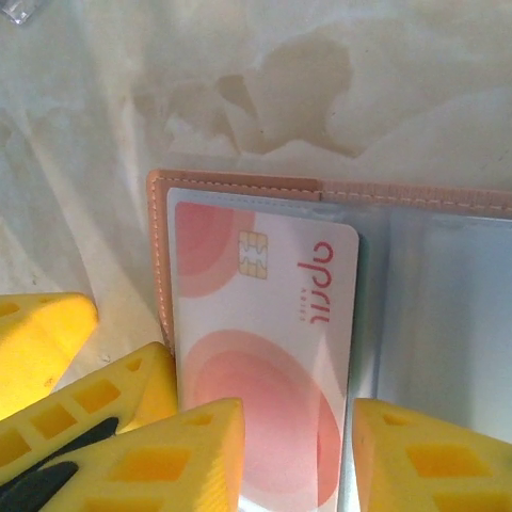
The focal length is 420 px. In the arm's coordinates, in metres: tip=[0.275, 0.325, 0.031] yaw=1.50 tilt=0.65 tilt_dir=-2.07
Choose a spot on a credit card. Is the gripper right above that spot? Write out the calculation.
Credit card: at (265, 320)
Going straight down, the gripper lands at: (314, 406)
Offset right in the picture ≈ -0.013 m
Offset up in the picture ≈ 0.018 m
Picture right, in the arm's axes = (cos(yaw), sin(yaw)) = (cos(1.50), sin(1.50)) = (0.071, 0.997)
Picture up, in the arm's axes = (-sin(yaw), cos(yaw)) = (-0.997, 0.071)
Move = offset right · picture right + offset up · picture up = -0.013 · (0.071, 0.997) + 0.018 · (-0.997, 0.071) = (-0.019, -0.012) m
Goal = tip + move = (0.275, 0.325) + (-0.019, -0.012) = (0.256, 0.313) m
Distance to move = √((-0.019)² + (-0.012)²) = 0.022 m
Lined up (within 0.02 m)? 0.022 ≥ 0.02, so no
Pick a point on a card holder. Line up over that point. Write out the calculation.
Card holder: at (425, 194)
Going straight down, the gripper lands at: (314, 406)
Offset right in the picture ≈ 0.019 m
Offset up in the picture ≈ 0.048 m
Picture right, in the arm's axes = (cos(yaw), sin(yaw)) = (cos(1.50), sin(1.50)) = (0.071, 0.997)
Picture up, in the arm's axes = (-sin(yaw), cos(yaw)) = (-0.997, 0.071)
Move = offset right · picture right + offset up · picture up = 0.019 · (0.071, 0.997) + 0.048 · (-0.997, 0.071) = (-0.047, 0.022) m
Goal = tip + move = (0.275, 0.325) + (-0.047, 0.022) = (0.228, 0.347) m
Distance to move = √((-0.047)² + 0.022²) = 0.052 m
Lined up before moving (within 0.02 m)? 0.052 ≥ 0.02, so no
